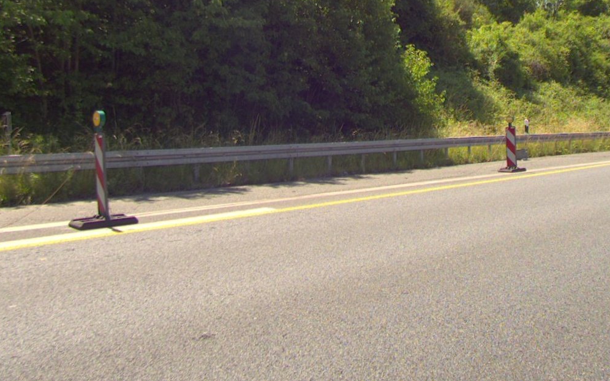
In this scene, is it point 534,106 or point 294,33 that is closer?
point 294,33

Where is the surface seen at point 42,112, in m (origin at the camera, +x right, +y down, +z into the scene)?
(-6.56, -1.88, 15.17)

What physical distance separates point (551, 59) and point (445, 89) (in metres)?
12.7

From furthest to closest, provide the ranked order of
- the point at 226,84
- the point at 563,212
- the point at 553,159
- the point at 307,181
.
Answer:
1. the point at 553,159
2. the point at 226,84
3. the point at 307,181
4. the point at 563,212

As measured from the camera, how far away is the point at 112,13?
15.1 m

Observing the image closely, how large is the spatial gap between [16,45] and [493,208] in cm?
1353

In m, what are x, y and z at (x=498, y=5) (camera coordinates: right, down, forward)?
(14.89, -13.68, 45.26)

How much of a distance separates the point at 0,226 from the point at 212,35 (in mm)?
8974

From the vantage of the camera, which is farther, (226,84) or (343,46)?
(343,46)

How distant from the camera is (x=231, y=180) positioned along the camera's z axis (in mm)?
13202

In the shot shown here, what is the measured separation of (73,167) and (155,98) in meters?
5.01

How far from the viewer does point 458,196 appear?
35.9 ft

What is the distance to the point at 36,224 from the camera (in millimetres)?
8271

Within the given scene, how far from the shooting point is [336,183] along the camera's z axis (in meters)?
13.0

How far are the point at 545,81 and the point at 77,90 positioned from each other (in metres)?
27.2

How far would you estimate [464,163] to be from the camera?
1835cm

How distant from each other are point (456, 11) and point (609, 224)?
24.5 m

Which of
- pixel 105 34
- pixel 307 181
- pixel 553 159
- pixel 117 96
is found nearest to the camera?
pixel 307 181

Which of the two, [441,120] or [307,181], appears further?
[441,120]

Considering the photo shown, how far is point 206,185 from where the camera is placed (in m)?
12.7

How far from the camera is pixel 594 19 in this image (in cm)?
5229

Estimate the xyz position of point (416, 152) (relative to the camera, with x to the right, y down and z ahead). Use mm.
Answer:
(3358, -1111, 18281)

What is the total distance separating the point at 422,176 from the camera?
14.7 m
